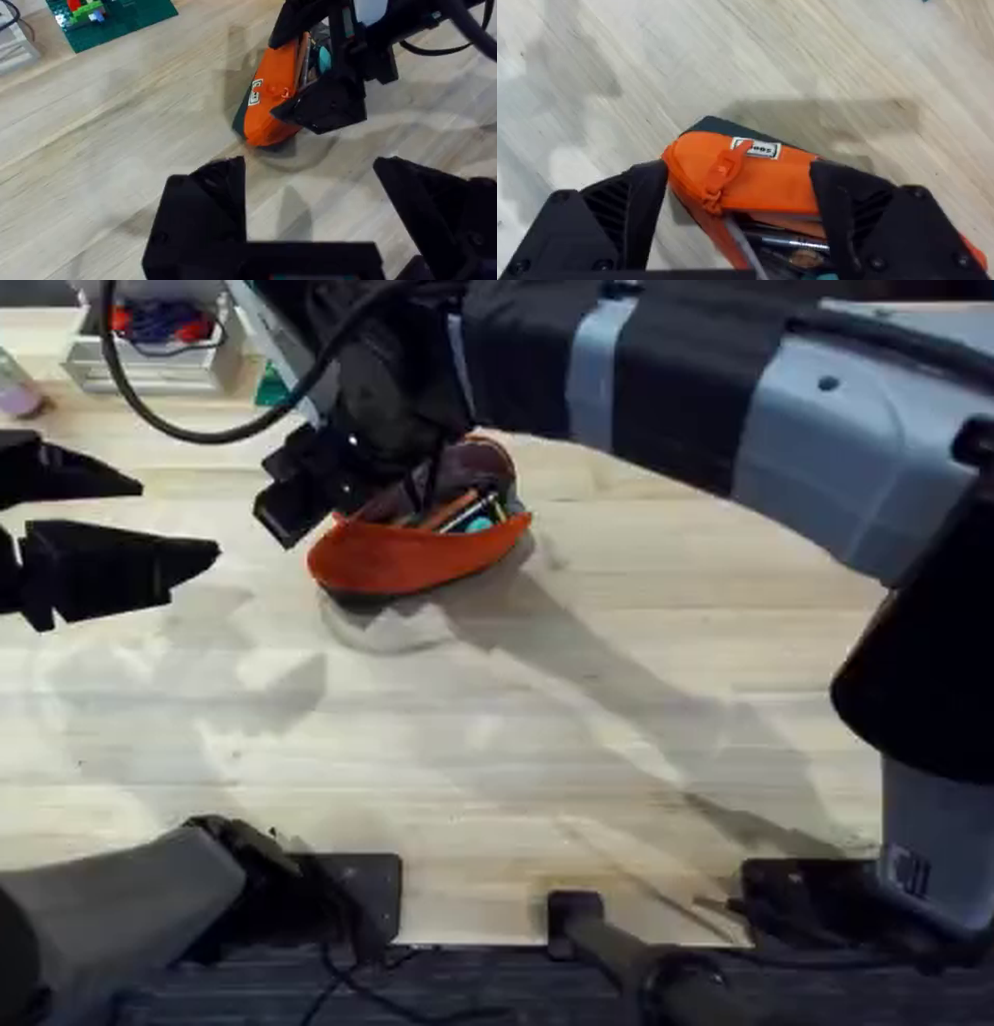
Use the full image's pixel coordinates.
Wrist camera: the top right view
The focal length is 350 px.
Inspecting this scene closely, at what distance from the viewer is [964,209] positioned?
11.49 inches

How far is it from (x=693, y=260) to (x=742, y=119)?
0.134m

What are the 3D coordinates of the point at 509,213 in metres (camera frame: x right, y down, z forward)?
(-0.224, 0.070, 0.319)

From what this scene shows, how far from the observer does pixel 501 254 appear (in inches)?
12.63

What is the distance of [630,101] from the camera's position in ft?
1.013

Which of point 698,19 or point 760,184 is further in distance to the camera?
point 698,19

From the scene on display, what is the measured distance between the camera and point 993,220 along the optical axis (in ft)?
0.953

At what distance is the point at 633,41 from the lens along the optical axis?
30.7 cm

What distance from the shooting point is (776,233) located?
258 mm

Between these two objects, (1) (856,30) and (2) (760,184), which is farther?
(1) (856,30)

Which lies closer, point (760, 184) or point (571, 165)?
point (760, 184)

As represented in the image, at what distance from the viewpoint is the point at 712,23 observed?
302 millimetres

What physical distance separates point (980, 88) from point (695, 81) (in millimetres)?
238

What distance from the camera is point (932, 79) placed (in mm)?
291

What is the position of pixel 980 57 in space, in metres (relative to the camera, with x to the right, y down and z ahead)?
(0.192, -0.068, 0.288)

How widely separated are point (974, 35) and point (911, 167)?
119mm

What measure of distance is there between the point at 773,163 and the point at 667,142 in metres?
0.113
